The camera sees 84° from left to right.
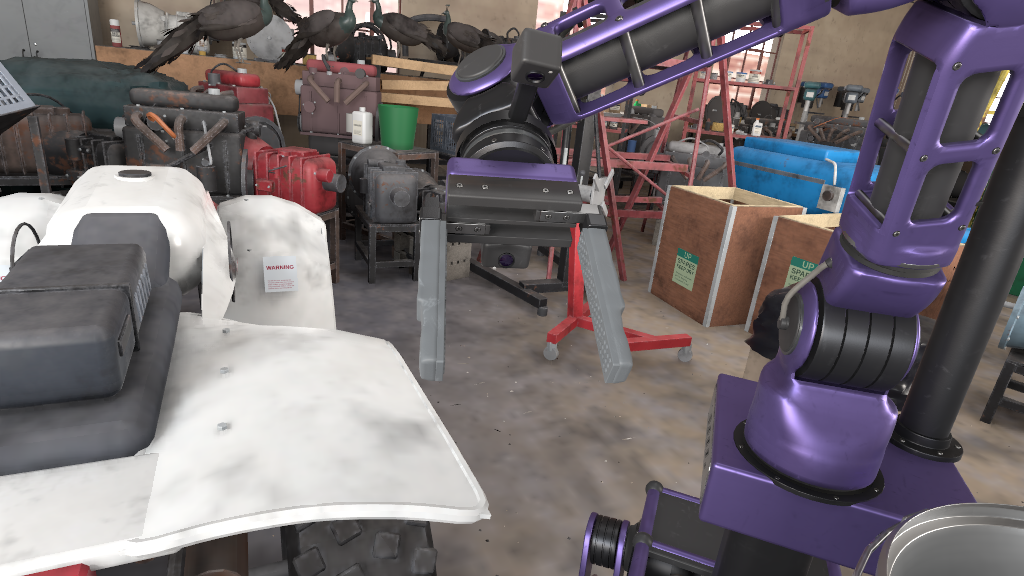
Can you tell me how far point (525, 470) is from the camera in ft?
6.484

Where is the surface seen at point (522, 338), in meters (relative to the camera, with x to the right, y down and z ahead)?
(0.055, 0.265, 2.992)

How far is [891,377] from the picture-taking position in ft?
1.825

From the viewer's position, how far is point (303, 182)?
9.950ft

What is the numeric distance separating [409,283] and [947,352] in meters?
3.165

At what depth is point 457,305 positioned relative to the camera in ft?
10.936

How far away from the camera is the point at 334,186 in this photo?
10.095ft

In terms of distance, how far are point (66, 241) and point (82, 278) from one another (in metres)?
0.442

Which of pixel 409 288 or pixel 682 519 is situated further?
pixel 409 288

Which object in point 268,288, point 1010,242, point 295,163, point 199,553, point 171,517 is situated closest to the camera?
point 1010,242

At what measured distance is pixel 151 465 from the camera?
84.7 centimetres

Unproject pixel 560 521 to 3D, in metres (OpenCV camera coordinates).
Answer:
(0.150, 0.722, 1.761)

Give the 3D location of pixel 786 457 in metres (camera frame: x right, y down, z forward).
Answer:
(0.289, 0.178, 0.600)

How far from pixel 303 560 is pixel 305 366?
13.51 inches

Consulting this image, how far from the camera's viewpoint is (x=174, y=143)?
2935mm

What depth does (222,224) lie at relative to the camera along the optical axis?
1904mm

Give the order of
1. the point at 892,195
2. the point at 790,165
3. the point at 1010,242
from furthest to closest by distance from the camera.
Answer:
the point at 790,165 > the point at 1010,242 > the point at 892,195

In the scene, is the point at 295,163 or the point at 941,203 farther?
the point at 295,163

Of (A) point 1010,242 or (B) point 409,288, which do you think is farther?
(B) point 409,288

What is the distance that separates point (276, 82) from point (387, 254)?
2.063m

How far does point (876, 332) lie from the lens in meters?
0.547

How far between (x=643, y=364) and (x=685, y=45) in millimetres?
2558

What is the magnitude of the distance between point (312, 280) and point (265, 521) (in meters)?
1.318
